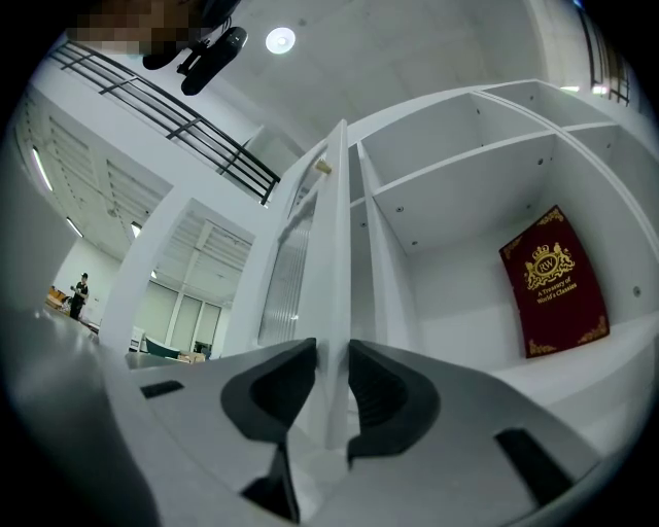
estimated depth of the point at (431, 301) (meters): 0.340
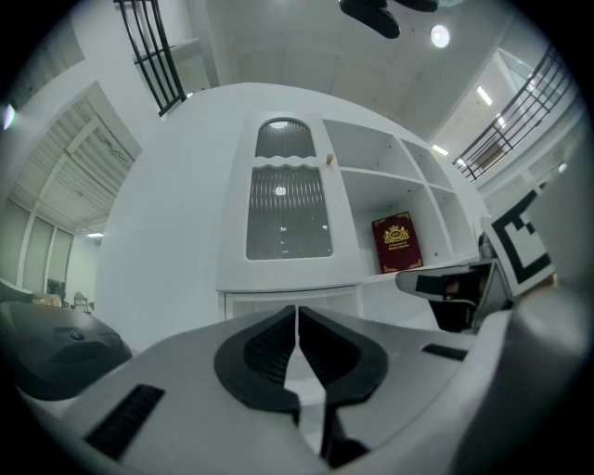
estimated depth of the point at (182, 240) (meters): 0.514
